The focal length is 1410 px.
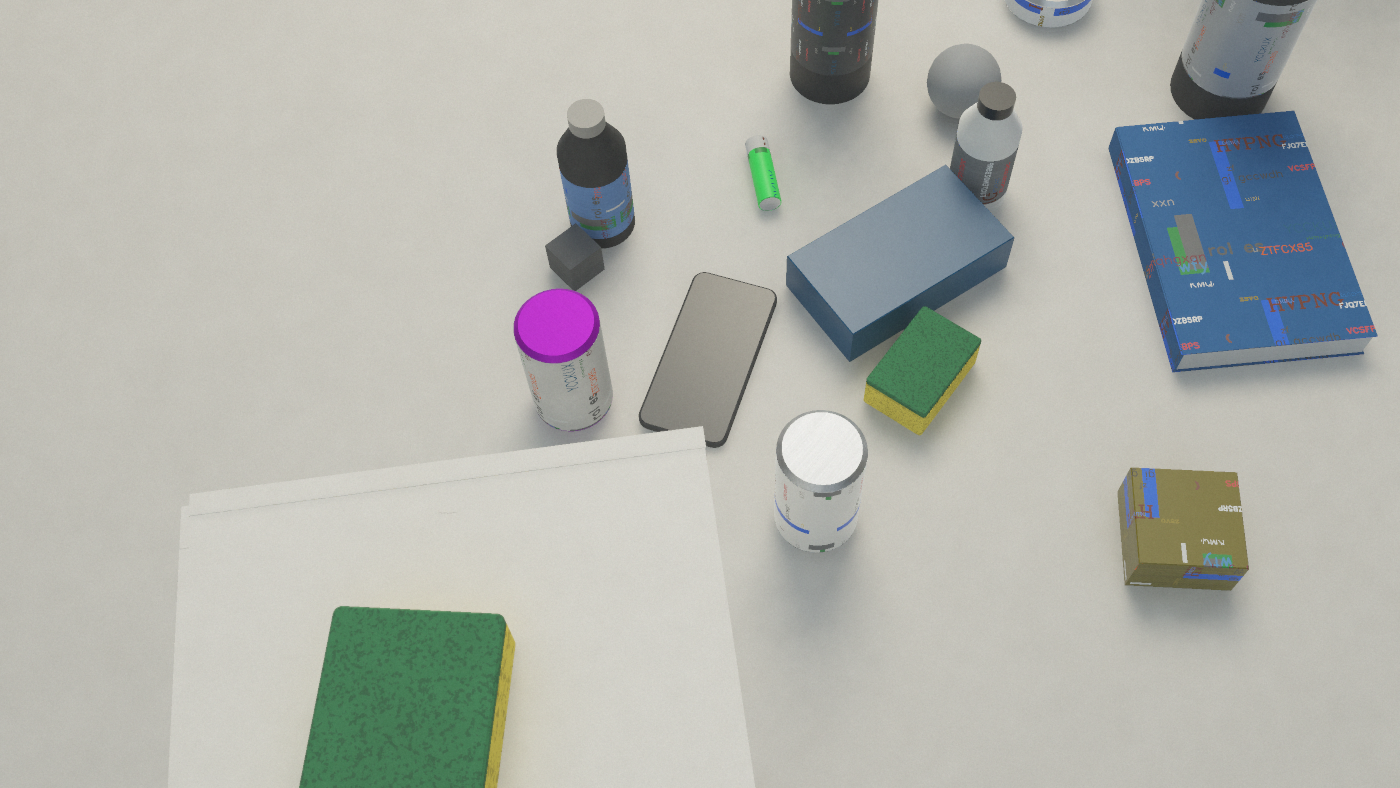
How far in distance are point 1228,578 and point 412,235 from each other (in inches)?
29.08

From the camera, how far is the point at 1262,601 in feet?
3.521

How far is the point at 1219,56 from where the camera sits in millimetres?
1219

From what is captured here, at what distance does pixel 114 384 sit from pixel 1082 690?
82.7 centimetres

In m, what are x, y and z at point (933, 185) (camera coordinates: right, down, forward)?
(0.200, -0.179, 1.210)

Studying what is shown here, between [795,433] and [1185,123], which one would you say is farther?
[1185,123]

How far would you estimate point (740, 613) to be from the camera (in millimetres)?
1082

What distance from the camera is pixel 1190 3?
1.359 meters

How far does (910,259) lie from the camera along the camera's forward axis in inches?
46.28

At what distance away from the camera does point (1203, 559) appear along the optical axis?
1042 mm

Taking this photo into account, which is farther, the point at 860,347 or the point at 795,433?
the point at 860,347

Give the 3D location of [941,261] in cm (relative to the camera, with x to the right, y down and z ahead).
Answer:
(20.1, -11.0, 117.3)

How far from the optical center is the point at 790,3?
1376 millimetres

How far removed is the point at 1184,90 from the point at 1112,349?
27.5 centimetres

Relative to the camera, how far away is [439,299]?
1.227 meters

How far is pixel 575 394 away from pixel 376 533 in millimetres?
517

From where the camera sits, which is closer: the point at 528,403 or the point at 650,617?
the point at 650,617
